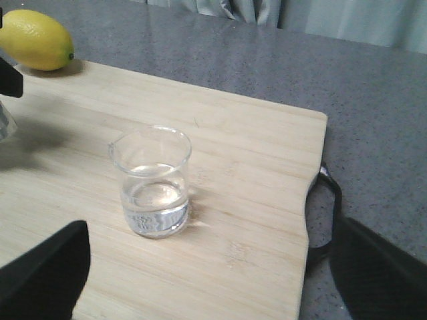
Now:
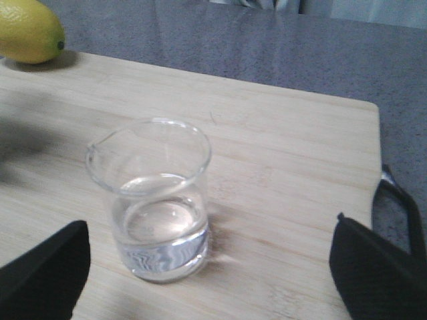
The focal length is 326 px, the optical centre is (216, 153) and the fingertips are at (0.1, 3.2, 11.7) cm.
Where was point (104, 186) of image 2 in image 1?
[121, 168]
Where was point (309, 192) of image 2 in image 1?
[264, 180]
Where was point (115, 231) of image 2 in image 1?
[125, 201]
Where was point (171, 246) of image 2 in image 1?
[163, 213]
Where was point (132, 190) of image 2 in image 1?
[138, 172]
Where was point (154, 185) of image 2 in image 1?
[152, 170]
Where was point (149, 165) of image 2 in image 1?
[149, 157]
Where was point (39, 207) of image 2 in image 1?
[63, 187]
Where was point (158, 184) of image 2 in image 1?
[155, 170]
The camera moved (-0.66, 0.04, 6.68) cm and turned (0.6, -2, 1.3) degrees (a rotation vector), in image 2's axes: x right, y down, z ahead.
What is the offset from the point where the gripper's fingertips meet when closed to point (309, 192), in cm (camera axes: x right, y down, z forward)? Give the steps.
Match in image 1: (264, 180)
Lens distortion: small
Without the rotation = (264, 180) rotated by (-0.6, 2, -1.3) degrees = (276, 182)
Parallax in x = 276 - 309 = -33 px
Pixels from centre = 276 - 216 = 60 px
Depth = (focal length · move right - pixels from centre · move ahead) / parallax = (326 · (-0.66) - 60 · 6.68) / (-33) = (-215.16 - 400.8) / (-33) = -615.96 / (-33) = 18.7 cm
Right of the camera = (x - centre x) · depth / focal length = (309 - 216) · 18.7 / 326 = 5.3 cm
Down from the camera = (y - centre y) · depth / focal length = (192 - 153) · 18.7 / 326 = 2.2 cm
From the fingertips = (right, down, depth) - fingertips = (5.3, 2.2, 18.7) - (0.1, 3.2, 11.7) = (5.2, -1.0, 7.0) cm
Between the fingers? no
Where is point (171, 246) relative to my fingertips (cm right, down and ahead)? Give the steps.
Match in image 1: (163, 213)
Lens distortion: small
Without the rotation = (163, 213) rotated by (-0.6, 2, -1.3) degrees = (176, 217)
Parallax in y = 217 - 246 = -29 px
Pixels from centre = 217 - 153 = 64 px
Depth = (focal length · move down - pixels from centre · move ahead) / parallax = (326 · 0.04 - 64 · 6.68) / (-29) = (13.04 - 427.52) / (-29) = -414.48 / (-29) = 14.3 cm
Right of the camera = (x - centre x) · depth / focal length = (171 - 216) · 14.3 / 326 = -2.0 cm
Down from the camera = (y - centre y) · depth / focal length = (246 - 153) · 14.3 / 326 = 4.1 cm
From the fingertips = (right, down, depth) - fingertips = (-2.0, 4.1, 14.3) - (0.1, 3.2, 11.7) = (-2.1, 0.9, 2.6) cm
Between the fingers? no
